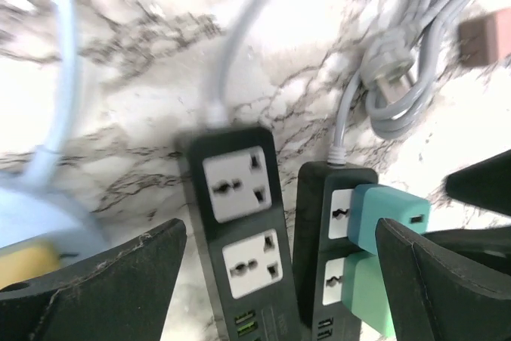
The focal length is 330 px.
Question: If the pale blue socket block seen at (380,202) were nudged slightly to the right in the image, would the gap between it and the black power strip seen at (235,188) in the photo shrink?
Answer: no

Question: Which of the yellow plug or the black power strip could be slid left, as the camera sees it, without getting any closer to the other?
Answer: the yellow plug

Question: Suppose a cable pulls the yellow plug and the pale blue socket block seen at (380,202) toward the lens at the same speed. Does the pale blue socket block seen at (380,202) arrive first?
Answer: no

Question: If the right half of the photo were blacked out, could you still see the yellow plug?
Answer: yes

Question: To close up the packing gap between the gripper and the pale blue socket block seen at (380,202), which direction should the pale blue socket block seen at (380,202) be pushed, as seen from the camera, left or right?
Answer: left

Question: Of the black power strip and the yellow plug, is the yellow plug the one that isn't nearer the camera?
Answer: no

